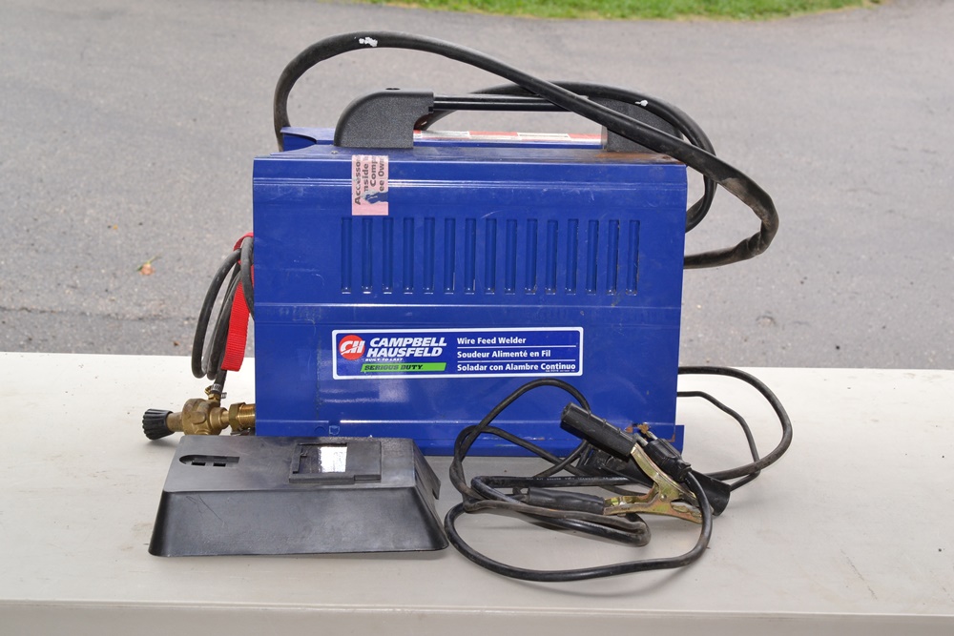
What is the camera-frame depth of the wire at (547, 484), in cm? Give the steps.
Opposite edges: (444, 516), (713, 516)
True span across the view ≈ 25.7 cm
Apparent span = 713 − 444 = 269 px
Focal length ≈ 1590 px
Distance = focal length × true span ÷ apparent span = 1590 × 25.7 ÷ 269 = 151.9 cm
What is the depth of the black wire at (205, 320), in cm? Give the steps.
Opposite edges: (229, 253), (193, 376)
True span across the view ≈ 14.1 cm
Apparent span = √((229 − 193)² + (376 − 253)²) = 128 px
Distance = focal length × true span ÷ apparent span = 1590 × 14.1 ÷ 128 = 175.1 cm
